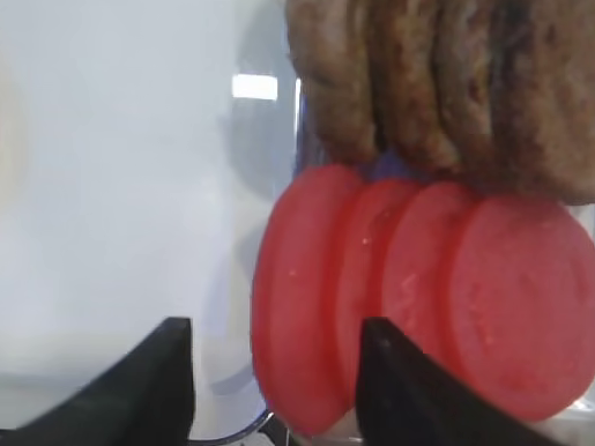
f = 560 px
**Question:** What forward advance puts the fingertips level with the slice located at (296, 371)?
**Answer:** 3.0 centimetres

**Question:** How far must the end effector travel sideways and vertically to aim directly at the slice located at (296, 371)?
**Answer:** right by 0.6 centimetres, then down by 2.4 centimetres

